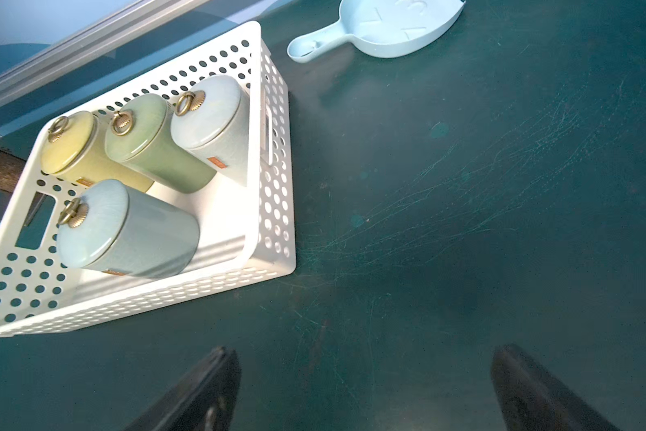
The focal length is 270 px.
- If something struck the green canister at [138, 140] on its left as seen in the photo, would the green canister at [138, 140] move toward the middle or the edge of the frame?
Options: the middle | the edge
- the middle
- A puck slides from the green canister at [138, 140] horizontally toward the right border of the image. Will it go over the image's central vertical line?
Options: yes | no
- yes
